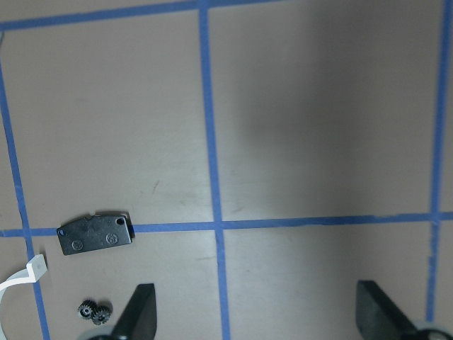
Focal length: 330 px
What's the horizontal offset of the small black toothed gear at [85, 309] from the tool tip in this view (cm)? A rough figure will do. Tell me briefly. Close to 20 centimetres to the left.
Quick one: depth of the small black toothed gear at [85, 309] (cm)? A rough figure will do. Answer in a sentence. I'd estimate 42 centimetres.
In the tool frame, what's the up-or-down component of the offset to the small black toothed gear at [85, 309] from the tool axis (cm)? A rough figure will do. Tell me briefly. Around 15 centimetres down, I think.
